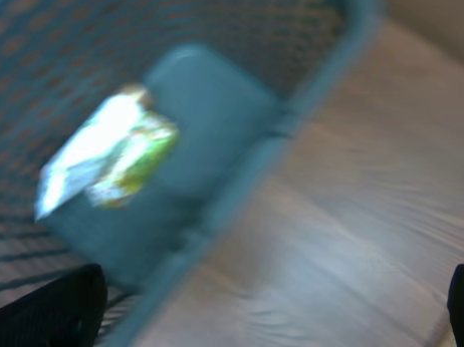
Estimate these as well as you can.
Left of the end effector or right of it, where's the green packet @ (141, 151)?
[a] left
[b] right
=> [a] left
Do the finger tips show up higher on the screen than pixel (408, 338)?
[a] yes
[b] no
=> [a] yes
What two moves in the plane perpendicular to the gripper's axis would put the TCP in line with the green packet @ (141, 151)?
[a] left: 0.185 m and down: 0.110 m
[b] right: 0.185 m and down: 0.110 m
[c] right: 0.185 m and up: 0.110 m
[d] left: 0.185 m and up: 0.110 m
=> [a] left: 0.185 m and down: 0.110 m
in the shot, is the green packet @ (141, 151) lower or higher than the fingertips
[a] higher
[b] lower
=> [a] higher
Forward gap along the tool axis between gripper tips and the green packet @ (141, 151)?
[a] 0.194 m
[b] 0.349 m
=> [b] 0.349 m
